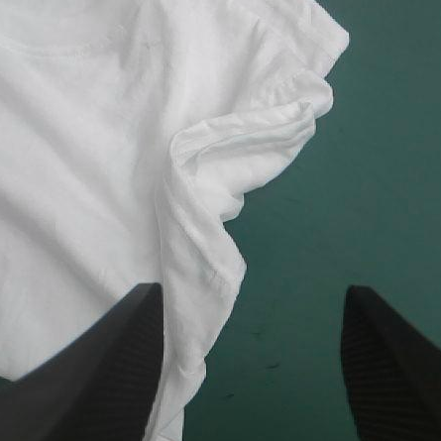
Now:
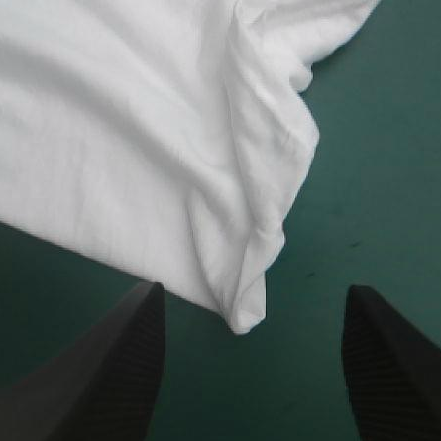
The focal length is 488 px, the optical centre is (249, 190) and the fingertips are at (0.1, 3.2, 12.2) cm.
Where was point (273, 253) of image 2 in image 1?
[192, 390]
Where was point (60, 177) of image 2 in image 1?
out of view
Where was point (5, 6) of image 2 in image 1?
out of view
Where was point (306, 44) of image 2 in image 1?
[238, 179]
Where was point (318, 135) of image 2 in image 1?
[245, 268]
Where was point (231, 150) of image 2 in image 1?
[159, 275]
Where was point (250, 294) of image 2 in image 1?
[168, 427]
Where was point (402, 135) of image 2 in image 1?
[325, 259]
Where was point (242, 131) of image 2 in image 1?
[170, 264]
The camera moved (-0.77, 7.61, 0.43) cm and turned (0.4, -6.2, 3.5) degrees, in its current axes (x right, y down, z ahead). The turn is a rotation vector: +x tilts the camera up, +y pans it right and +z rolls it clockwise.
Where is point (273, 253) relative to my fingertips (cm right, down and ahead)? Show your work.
Same point in image 1: (192, 390)
Lens distortion: small
Without the rotation = (192, 390) rotated by (-0.4, 6.2, -3.5) degrees = (257, 394)
Parallax in y = 394 − 253 = 141 px
Pixels from centre = 394 − 190 = 204 px
Depth = (focal length × move down − pixels from centre × move ahead) ÷ parallax = (488 × 7.61 − 204 × 0.43) ÷ 141 = (3713.68 − 87.72) ÷ 141 = 3625.96 ÷ 141 = 25.7 cm
Right of the camera = (x − centre x) × depth ÷ focal length = (273 − 249) × 25.7 ÷ 488 = 1.3 cm
Down from the camera = (y − centre y) × depth ÷ focal length = (253 − 190) × 25.7 ÷ 488 = 3.3 cm
From the fingertips = (right, down, depth) − fingertips = (1.3, 3.3, 25.7) − (0.1, 3.2, 12.2) = (1.2, 0.1, 13.5) cm
Between the fingers? no
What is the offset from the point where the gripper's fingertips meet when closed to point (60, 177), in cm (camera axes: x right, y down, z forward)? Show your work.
Same point in image 1: out of view, so can't triangulate
Depth by eye ≈ 29.3 cm
Right of the camera = (x − centre x) × depth ÷ focal length = (60 − 249) × 29.3 ÷ 488 = -11.3 cm
Down from the camera = (y − centre y) × depth ÷ focal length = (177 − 190) × 29.3 ÷ 488 = -0.8 cm
From the fingertips = (right, down, depth) − fingertips = (-11.3, -0.8, 29.3) − (0.1, 3.2, 12.2) = (-11.4, -4.0, 17.1) cm
Between the fingers? no
